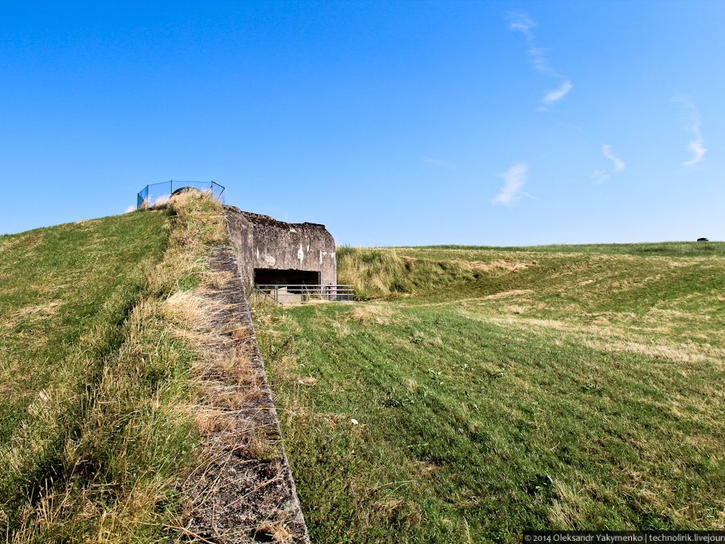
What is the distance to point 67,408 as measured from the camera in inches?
153

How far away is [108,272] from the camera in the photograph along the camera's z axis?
9.31 metres

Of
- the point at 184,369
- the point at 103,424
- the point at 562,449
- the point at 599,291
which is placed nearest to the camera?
the point at 103,424

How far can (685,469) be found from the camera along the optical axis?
560 cm

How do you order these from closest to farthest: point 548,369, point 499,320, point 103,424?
point 103,424 → point 548,369 → point 499,320

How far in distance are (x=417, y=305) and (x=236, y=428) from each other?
68.6 ft

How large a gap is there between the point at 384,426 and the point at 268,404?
3.33 m

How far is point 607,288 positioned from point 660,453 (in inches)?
797

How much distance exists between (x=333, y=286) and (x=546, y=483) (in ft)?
55.7

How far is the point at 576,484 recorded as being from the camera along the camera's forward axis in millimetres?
5262

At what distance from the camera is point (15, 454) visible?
344cm

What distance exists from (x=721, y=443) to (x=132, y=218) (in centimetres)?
1691

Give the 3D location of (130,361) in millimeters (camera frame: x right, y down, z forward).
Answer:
(-2325, 901, 4217)

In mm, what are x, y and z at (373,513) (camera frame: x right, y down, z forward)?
(112, 2613, 4621)

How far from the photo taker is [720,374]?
30.3 feet

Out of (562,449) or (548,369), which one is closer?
(562,449)

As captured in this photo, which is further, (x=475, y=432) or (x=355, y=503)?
(x=475, y=432)

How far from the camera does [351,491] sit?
16.0 feet

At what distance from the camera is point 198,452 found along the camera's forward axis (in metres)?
3.10

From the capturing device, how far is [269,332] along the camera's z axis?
34.0ft

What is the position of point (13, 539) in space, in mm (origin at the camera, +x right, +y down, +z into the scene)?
(-1951, 1496, 2330)

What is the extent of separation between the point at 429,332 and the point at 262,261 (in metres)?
8.68

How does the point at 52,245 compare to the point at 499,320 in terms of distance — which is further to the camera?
the point at 499,320
